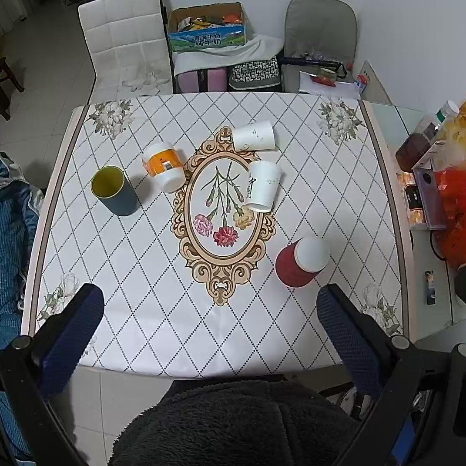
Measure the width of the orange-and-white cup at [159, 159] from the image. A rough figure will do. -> about 7 cm
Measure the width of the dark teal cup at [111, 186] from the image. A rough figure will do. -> about 7 cm
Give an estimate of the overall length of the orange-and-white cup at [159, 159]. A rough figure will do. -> about 11 cm
